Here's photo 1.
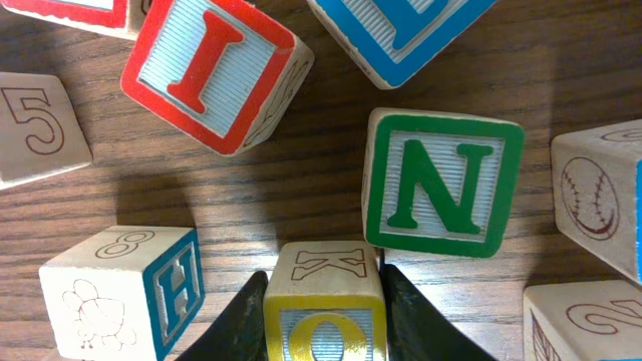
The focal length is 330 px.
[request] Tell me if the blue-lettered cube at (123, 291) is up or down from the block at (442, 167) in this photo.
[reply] down
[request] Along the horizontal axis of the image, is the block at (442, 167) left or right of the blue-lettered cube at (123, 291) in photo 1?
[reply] right
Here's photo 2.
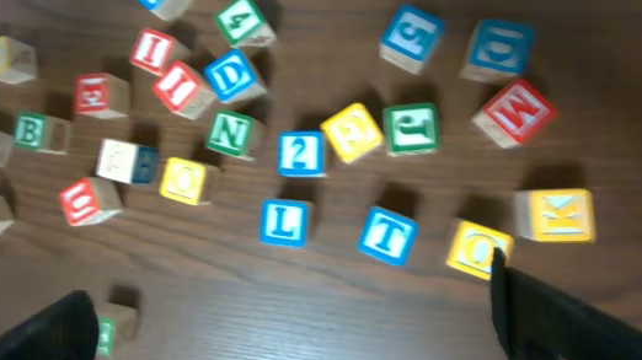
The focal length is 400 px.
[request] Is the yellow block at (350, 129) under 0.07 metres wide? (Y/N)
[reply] Y.
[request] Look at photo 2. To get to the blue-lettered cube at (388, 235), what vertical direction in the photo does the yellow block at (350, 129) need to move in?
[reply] down
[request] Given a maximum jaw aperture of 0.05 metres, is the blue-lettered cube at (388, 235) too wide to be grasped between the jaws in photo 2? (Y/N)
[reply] N.
